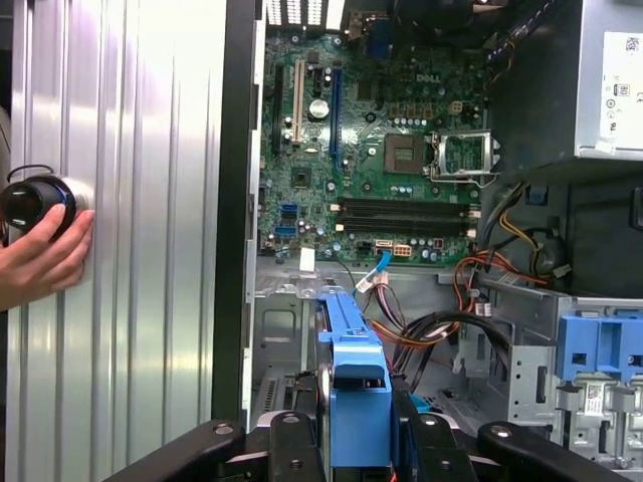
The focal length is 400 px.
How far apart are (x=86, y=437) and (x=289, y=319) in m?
0.268

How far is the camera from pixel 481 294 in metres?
0.408

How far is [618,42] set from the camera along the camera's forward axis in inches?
11.58

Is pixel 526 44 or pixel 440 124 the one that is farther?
pixel 440 124

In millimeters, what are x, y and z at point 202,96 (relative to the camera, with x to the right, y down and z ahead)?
(-133, -167, 443)

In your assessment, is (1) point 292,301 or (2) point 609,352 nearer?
(2) point 609,352

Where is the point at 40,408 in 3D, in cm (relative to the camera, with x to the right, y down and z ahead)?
(-31.7, 18.4, 44.4)

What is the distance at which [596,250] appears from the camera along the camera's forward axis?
15.67 inches

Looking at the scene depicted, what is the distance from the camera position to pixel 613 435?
0.298 meters

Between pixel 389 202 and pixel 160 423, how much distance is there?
1.178 ft

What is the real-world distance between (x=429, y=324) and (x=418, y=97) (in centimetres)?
24.3

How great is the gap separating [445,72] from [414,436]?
420 millimetres

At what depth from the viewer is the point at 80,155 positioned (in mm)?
440

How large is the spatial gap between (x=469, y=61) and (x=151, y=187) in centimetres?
37.8

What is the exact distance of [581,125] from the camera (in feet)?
0.967

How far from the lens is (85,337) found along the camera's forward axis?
17.52 inches

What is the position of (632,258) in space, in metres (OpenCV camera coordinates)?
(0.275, 0.011, 0.347)

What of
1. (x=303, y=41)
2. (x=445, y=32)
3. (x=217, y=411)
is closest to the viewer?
(x=217, y=411)

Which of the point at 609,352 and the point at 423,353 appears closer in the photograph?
the point at 609,352

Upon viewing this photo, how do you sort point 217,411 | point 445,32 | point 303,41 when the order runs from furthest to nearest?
point 303,41
point 445,32
point 217,411

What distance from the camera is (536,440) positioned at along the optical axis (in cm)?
10.2

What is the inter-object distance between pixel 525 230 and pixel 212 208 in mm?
355

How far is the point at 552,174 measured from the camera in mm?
371
